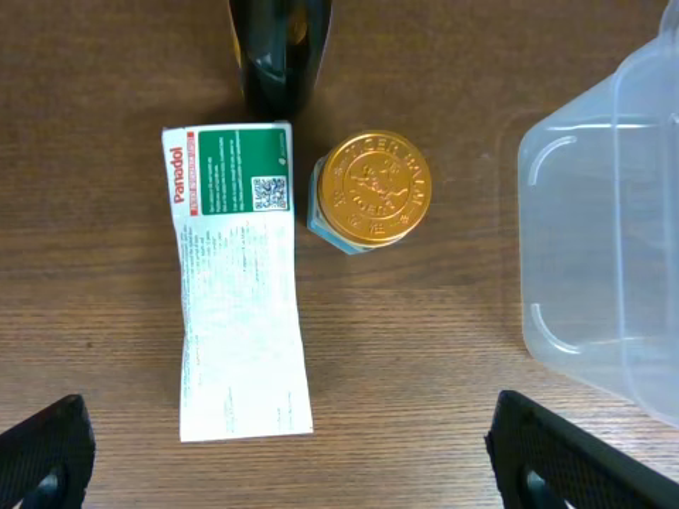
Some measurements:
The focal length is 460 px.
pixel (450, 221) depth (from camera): 21.7 centimeters
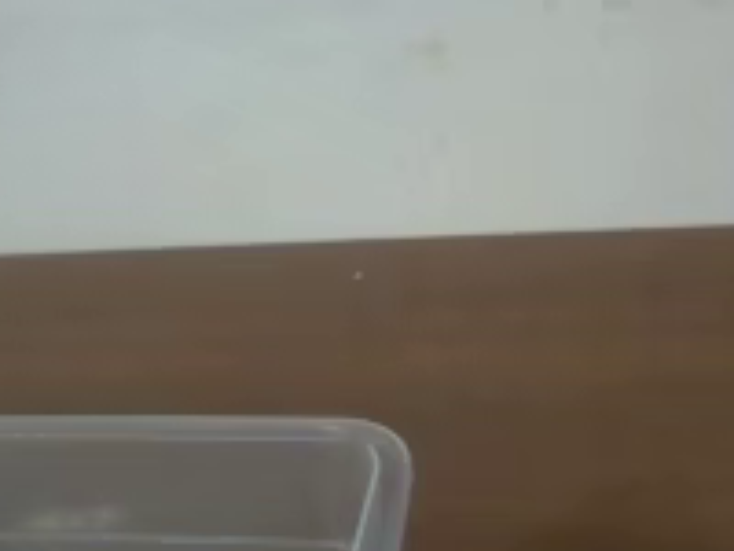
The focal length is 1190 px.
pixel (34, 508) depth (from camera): 29.8 centimeters
